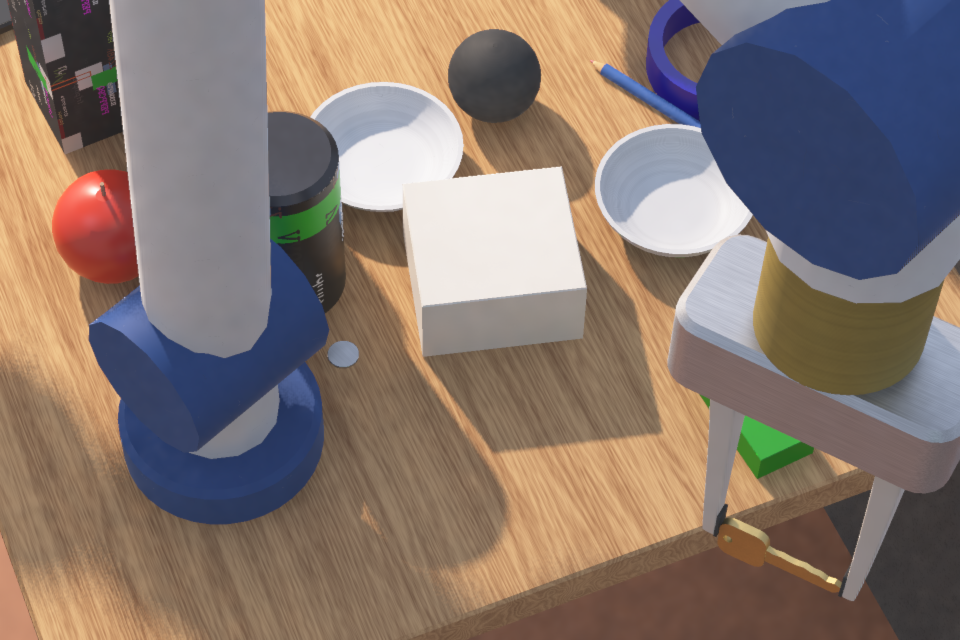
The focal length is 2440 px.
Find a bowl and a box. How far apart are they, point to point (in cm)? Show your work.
Bowl: pixel (389, 141), depth: about 148.1 cm
Box: pixel (493, 261), depth: about 137.4 cm
Gap in the image plane: about 9.8 cm
Depth gap = 148.1 - 137.4 = 10.7 cm
Straight-line distance = sqrt(gap in the image plane^2 + depth gap^2) = sqrt(9.8^2 + 10.7^2) = 14.5 cm
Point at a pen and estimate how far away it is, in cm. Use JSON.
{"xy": [645, 95], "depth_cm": 150.0}
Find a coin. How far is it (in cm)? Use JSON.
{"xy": [343, 354], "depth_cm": 139.7}
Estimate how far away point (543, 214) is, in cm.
139.3
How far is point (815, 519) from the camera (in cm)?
228.8
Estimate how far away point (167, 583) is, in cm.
131.5
